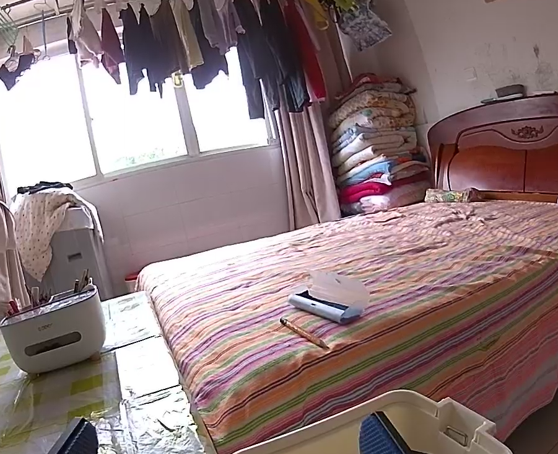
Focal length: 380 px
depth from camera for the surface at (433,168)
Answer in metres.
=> 2.68 meters
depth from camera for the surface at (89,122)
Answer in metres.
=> 2.66 meters
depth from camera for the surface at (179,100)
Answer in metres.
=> 2.98 meters
